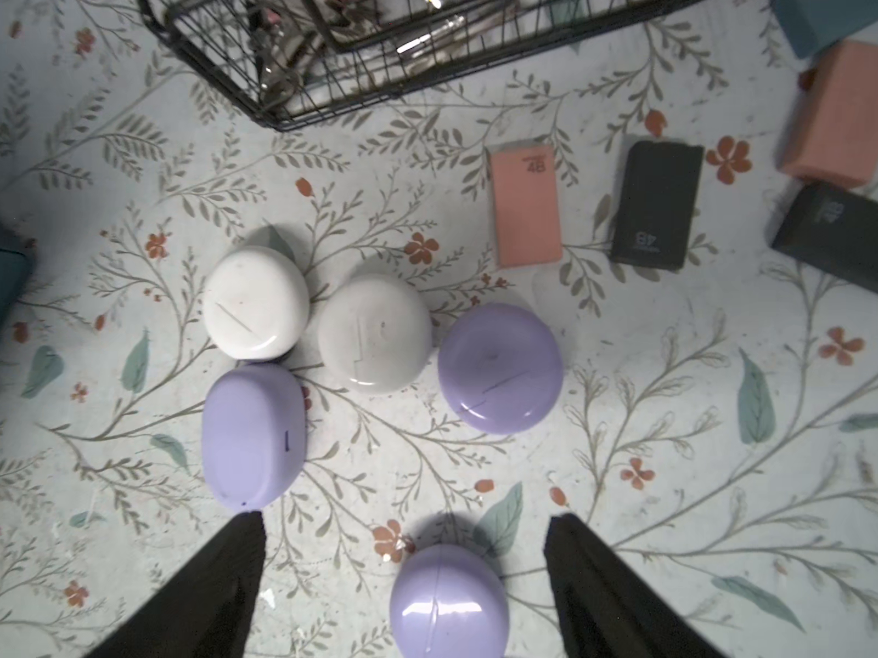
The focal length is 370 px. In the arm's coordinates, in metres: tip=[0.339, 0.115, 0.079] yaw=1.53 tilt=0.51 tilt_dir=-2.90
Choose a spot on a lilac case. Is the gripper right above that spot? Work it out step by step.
Lilac case: at (254, 432)
Spot straight below the gripper: (436, 447)
Error right in the picture: about -0.072 m
Error up in the picture: about 0.009 m
Picture right, in the arm's axes = (cos(yaw), sin(yaw)) = (cos(1.53), sin(1.53)) = (0.041, 0.999)
Picture up, in the arm's axes = (-sin(yaw), cos(yaw)) = (-0.999, 0.041)
Move = error right * picture right + error up * picture up = -0.072 * (0.041, 0.999) + 0.009 * (-0.999, 0.041) = (-0.012, -0.072) m
Goal = tip + move = (0.339, 0.115) + (-0.012, -0.072) = (0.327, 0.043) m
Distance to move = sqrt((-0.012)^2 + (-0.072)^2) = 0.073 m
Lined up (within 0.02 m)? 0.073 >= 0.02, so no
